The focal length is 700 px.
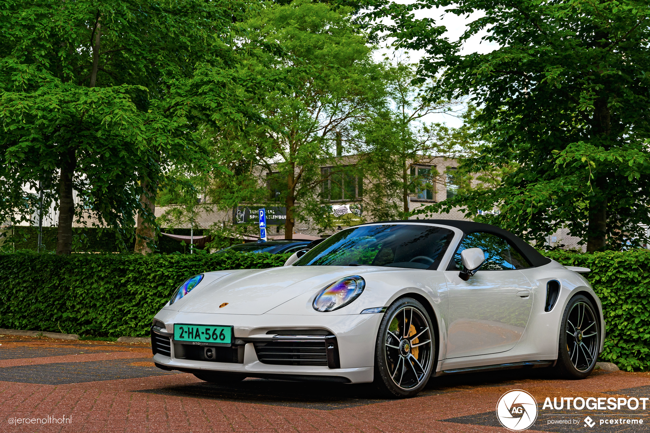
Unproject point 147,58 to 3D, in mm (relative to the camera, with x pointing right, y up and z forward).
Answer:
(-3128, 2771, 12289)

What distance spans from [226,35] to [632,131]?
7.29 m

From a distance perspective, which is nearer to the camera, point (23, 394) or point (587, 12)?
point (23, 394)

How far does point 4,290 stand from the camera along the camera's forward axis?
12.3 m

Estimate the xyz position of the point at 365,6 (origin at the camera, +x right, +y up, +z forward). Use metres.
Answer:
(0.71, 3.66, 12.16)

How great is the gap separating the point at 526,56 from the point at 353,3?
21.1 ft

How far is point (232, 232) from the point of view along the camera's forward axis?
27.0 m

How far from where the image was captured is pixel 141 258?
10.6m

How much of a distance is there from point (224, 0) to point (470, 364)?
32.3 ft

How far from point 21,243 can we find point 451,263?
10.6 metres

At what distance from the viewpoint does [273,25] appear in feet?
83.0

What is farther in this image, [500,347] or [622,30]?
[622,30]

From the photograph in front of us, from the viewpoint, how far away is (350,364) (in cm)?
474

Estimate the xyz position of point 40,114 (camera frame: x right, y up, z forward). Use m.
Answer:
(-3.94, 1.41, 9.67)

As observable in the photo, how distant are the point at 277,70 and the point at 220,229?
14.5 meters

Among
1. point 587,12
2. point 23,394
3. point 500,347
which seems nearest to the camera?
point 23,394

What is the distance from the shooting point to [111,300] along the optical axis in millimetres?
10930

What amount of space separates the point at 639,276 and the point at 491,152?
18.4 feet

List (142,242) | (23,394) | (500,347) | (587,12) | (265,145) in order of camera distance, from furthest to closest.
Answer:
(265,145), (142,242), (587,12), (500,347), (23,394)

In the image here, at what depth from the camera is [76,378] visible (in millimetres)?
6168

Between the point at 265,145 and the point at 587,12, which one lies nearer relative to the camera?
the point at 587,12

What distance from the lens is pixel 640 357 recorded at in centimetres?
753

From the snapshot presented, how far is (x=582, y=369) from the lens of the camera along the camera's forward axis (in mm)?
6641
